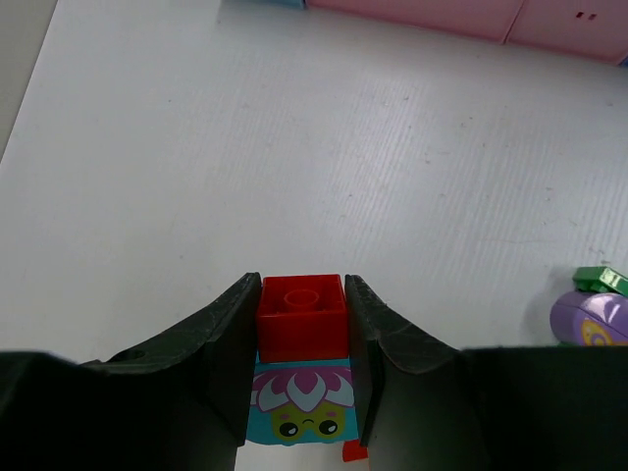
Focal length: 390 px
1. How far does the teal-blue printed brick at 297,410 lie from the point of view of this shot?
134 mm
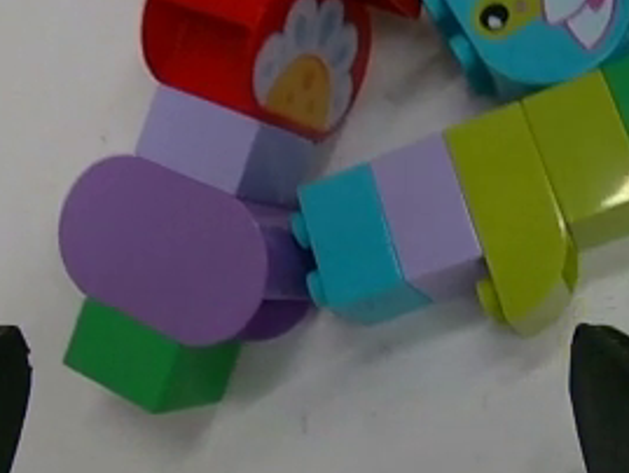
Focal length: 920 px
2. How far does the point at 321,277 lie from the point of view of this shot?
217 mm
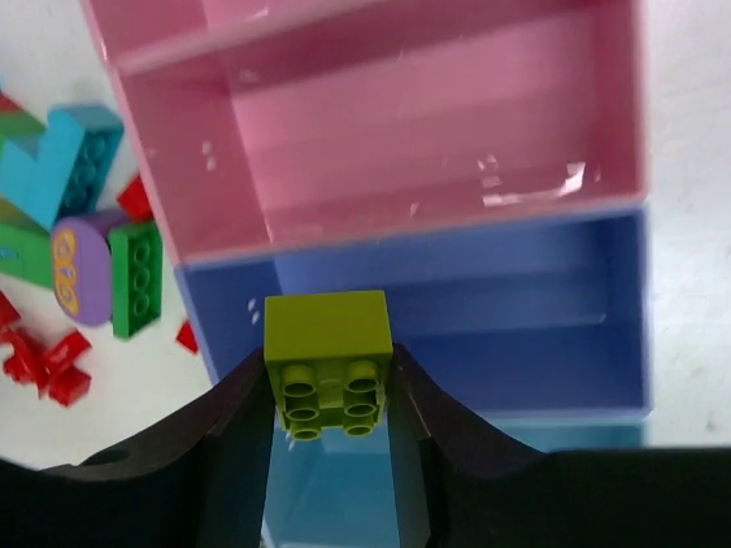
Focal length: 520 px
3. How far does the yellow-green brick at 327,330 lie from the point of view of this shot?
129 mm
